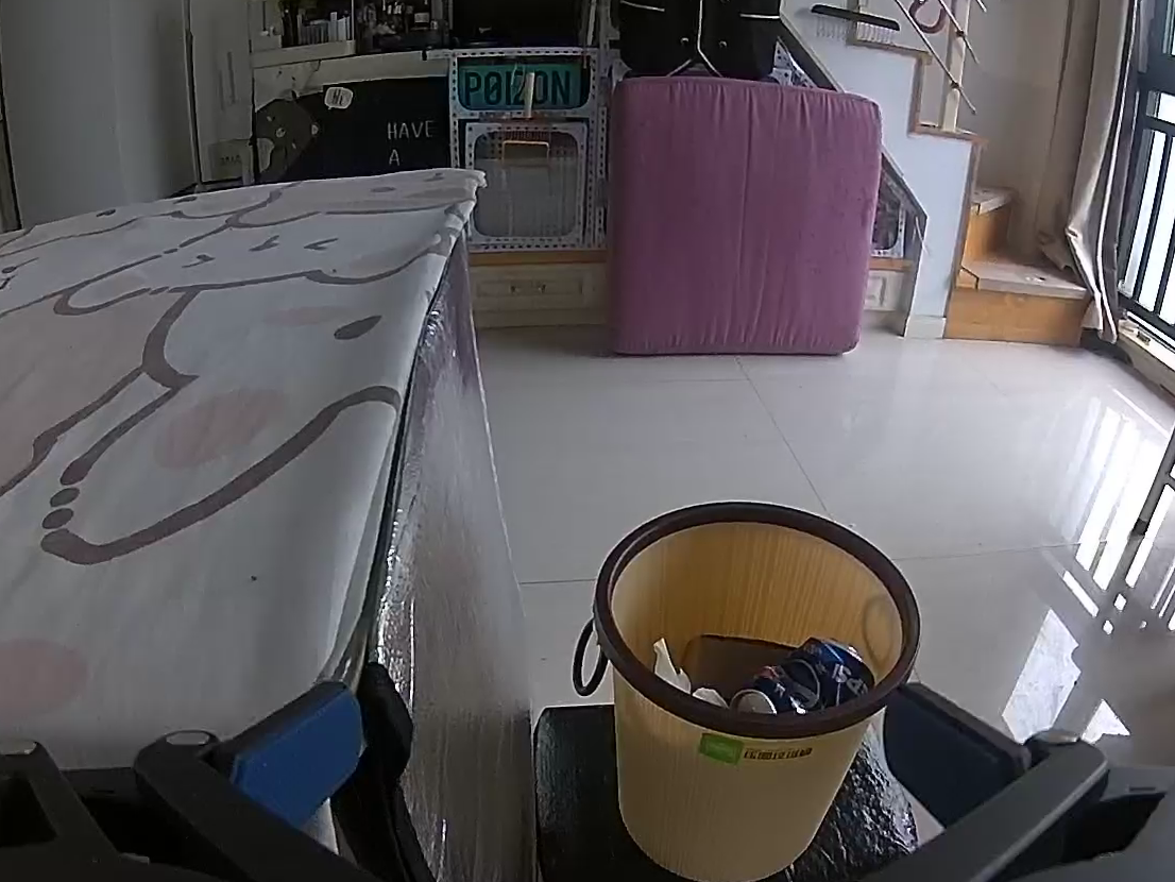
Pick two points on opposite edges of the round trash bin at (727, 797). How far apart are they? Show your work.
Actual span ≈ 32.8 cm
Opposite edges: (630, 835), (815, 516)
Span in pixels = sqrt((815 - 630)^2 + (835 - 516)^2) = 369 px
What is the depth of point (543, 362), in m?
2.14
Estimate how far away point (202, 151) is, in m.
2.24
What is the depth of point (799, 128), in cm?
189.7
